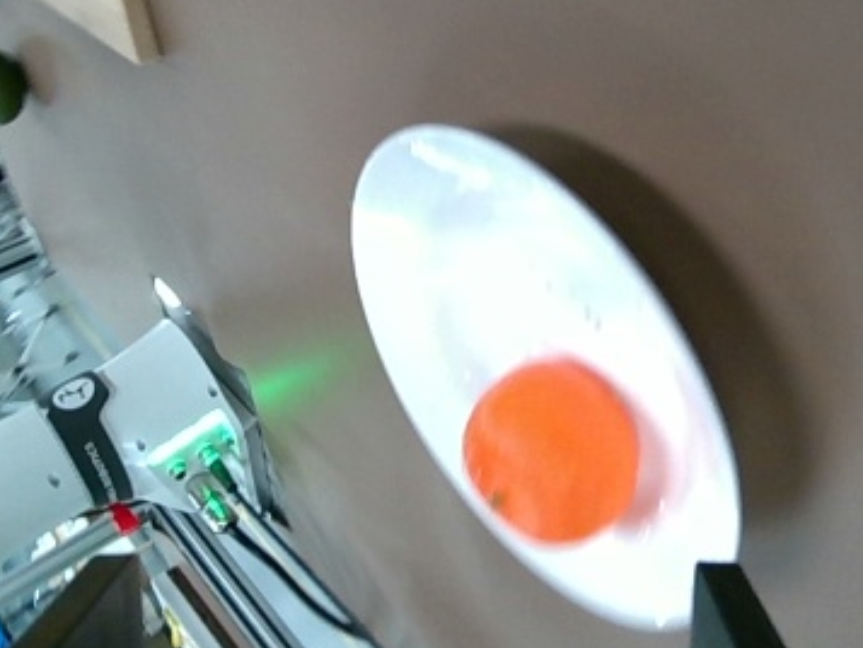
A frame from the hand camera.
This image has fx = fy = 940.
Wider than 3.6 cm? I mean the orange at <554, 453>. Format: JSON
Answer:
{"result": true}
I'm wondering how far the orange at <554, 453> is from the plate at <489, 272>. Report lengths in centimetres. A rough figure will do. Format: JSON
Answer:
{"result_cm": 9}
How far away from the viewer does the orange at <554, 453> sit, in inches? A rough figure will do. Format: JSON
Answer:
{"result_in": 14}
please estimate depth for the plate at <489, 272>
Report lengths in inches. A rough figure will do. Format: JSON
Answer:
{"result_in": 16}
